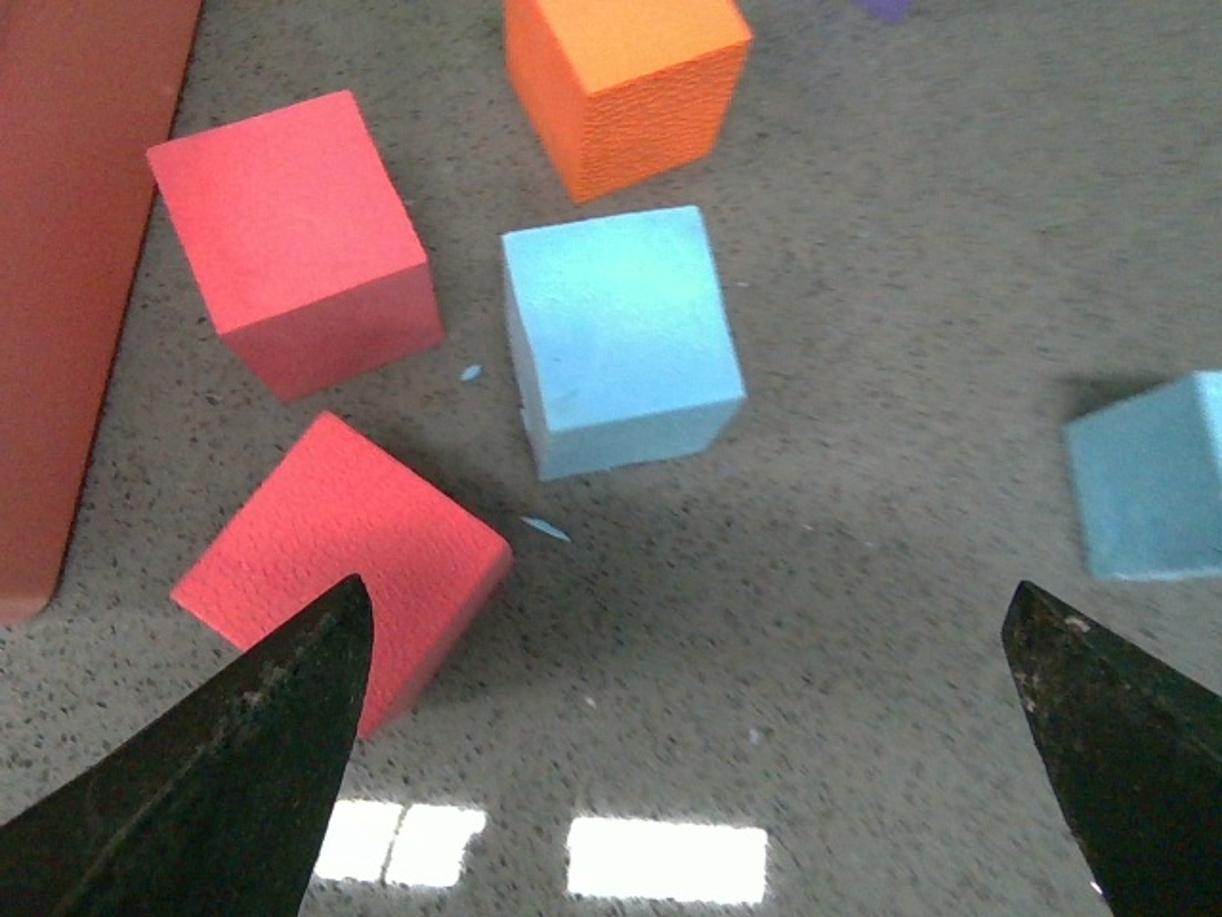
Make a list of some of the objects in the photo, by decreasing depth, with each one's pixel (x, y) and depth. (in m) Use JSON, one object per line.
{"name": "light blue cube", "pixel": [1148, 467], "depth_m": 0.249}
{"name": "orange cube", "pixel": [619, 94], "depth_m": 0.237}
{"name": "light blue cube", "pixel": [621, 341], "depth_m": 0.211}
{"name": "red cube", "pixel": [304, 255], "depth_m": 0.206}
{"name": "red cube", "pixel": [337, 505], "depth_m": 0.190}

